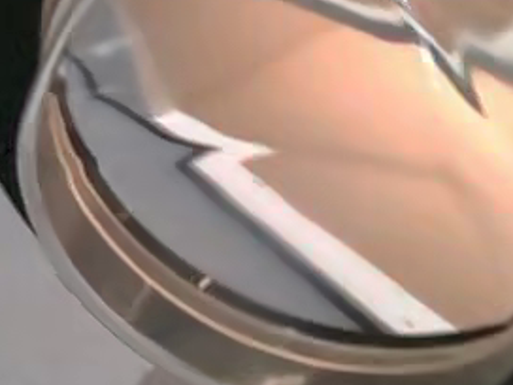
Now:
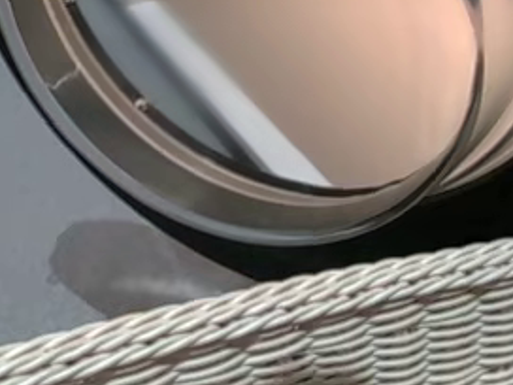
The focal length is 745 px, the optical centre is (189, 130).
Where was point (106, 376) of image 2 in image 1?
out of view
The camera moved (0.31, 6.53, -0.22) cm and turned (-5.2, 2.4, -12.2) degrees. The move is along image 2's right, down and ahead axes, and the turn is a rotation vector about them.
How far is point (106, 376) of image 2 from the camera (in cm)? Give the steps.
Same point in image 1: out of view, so can't triangulate
Depth by eye ≈ 25.5 cm
